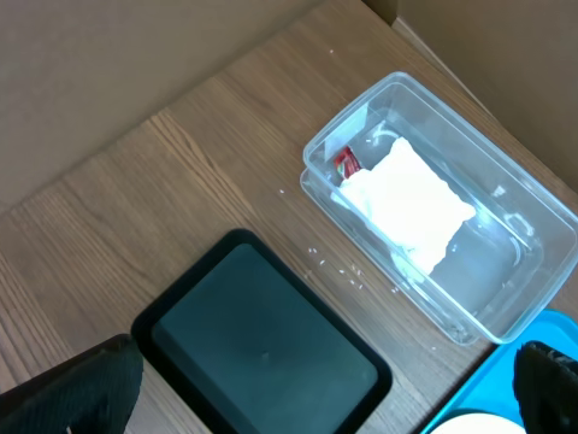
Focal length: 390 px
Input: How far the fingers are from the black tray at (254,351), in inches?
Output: about 16.5 inches
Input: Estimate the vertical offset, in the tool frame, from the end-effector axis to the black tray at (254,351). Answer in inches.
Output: down 11.4 inches
